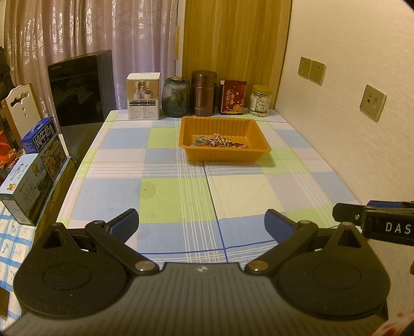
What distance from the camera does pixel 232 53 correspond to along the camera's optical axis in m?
0.777

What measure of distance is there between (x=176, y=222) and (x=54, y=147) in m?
0.864

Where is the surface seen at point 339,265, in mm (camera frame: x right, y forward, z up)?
(49, 49, -37)

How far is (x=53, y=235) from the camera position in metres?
0.068

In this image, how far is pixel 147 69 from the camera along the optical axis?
1.480 m

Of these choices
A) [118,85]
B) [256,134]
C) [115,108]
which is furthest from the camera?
[118,85]

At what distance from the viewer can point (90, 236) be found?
0.252 ft

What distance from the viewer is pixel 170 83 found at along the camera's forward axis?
28.97 inches

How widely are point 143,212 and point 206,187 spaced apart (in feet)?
0.569

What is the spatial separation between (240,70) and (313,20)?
43.3cm

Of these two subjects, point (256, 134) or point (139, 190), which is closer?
point (139, 190)

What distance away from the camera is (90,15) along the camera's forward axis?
3.454ft

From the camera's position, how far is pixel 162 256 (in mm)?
337

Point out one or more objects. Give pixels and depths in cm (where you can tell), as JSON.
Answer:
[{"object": "glass jar", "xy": [176, 97]}, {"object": "red packet", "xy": [233, 97], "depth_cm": 81.8}, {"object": "brown canister", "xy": [204, 93], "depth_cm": 78.3}, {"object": "orange tray", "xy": [225, 155], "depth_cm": 56.3}, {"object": "white box", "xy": [143, 96], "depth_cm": 71.4}, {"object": "small jar", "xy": [260, 101], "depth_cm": 84.0}]

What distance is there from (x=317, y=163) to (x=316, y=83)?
1.072 feet

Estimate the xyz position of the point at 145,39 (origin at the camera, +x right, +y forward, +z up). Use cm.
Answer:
(-46.6, 131.6, 102.4)

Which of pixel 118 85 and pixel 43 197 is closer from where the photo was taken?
pixel 43 197

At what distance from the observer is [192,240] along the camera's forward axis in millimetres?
372
